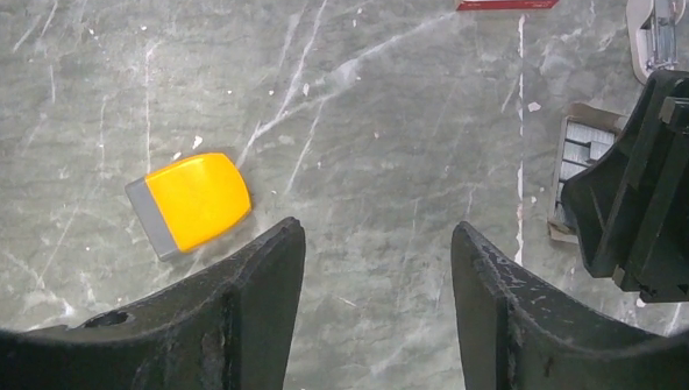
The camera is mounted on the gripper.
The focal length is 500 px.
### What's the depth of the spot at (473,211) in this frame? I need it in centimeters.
I'd say 30 cm.

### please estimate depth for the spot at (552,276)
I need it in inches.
It's about 12 in away.

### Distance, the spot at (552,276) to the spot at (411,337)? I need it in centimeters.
Roughly 10 cm.

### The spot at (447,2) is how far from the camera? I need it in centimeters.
Roughly 31 cm from the viewpoint.

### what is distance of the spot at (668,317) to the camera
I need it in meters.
The depth is 0.30 m.

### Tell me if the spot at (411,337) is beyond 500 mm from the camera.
No.

